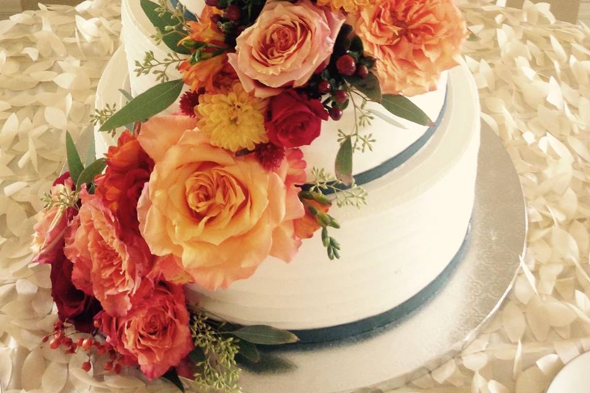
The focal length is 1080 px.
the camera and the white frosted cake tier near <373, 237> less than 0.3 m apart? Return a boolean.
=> false
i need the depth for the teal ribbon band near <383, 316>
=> about 0.721 m
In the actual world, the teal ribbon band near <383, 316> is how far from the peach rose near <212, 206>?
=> about 0.185 m
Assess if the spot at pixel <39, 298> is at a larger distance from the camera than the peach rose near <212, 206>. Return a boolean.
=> true
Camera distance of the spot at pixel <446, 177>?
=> about 0.672 m
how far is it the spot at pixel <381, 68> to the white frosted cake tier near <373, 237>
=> about 0.120 m
